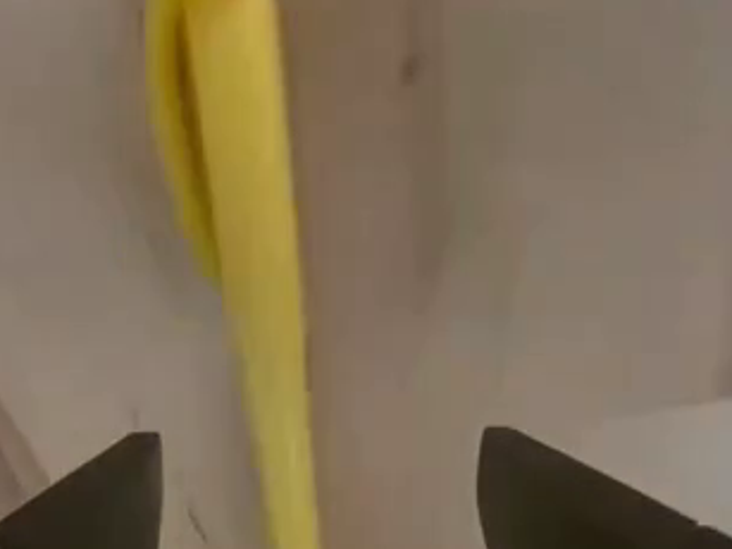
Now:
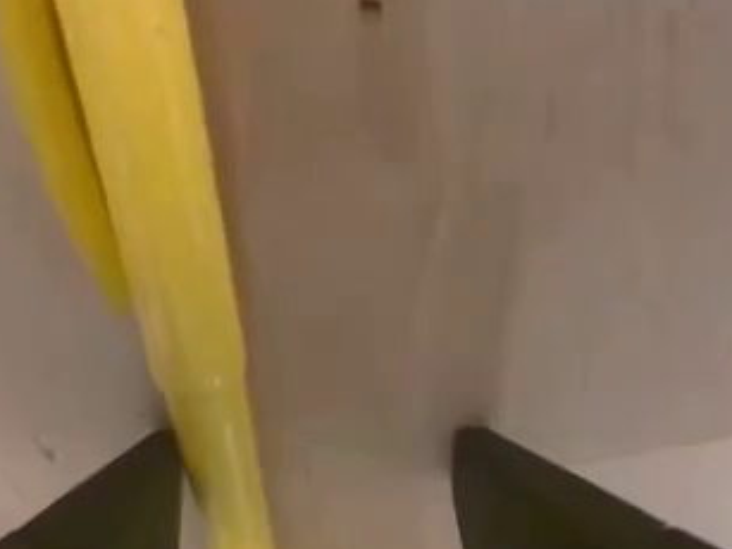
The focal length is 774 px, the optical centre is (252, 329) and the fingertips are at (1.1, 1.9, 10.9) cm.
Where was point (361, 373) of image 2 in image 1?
[396, 361]
